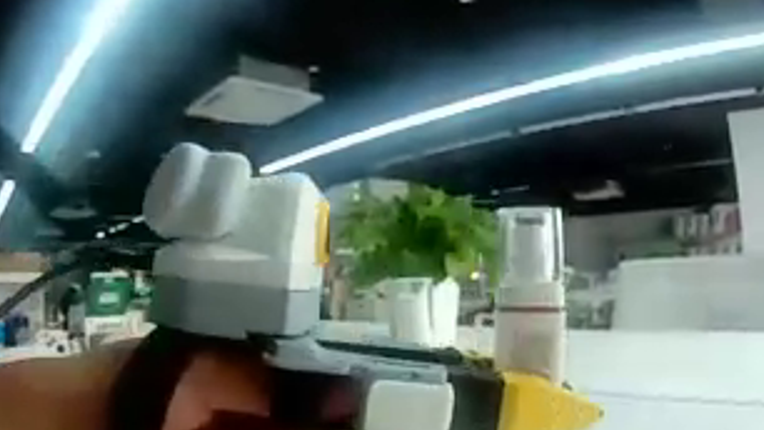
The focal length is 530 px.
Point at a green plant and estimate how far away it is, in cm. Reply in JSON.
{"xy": [418, 236], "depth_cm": 95.5}
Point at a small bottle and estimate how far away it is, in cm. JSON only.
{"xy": [528, 323], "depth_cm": 20.2}
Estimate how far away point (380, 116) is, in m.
4.460
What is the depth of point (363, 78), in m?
3.878
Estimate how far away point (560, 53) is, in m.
3.300
